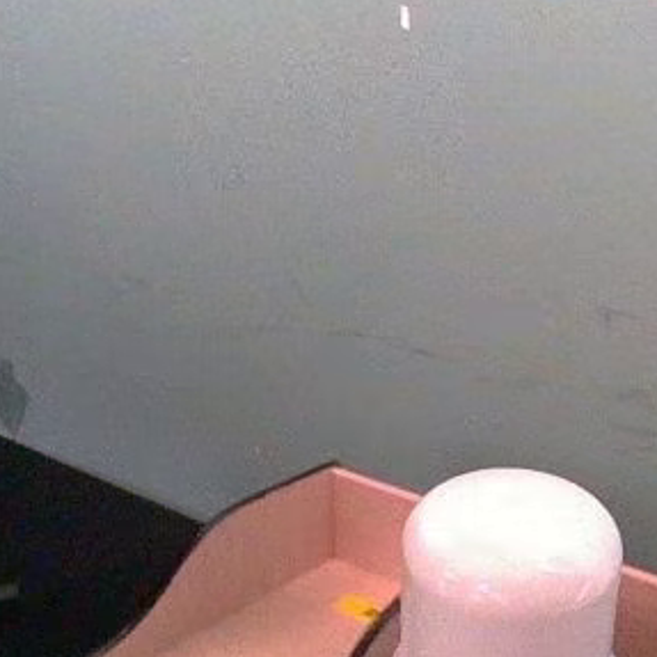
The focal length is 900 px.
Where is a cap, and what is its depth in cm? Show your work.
Pixel: (513, 550)
Edge pixels: (404, 587), (614, 595)
Size in pixels = √((614 − 404)² + (595 − 587)²) = 210 px
Physical size ≈ 3.0 cm
Distance from the camera = focal length × physical size / size in pixels = 900 × 3.0 / 210 = 12.9 cm
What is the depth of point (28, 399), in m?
0.83
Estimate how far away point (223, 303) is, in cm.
63.0
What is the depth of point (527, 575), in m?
0.12
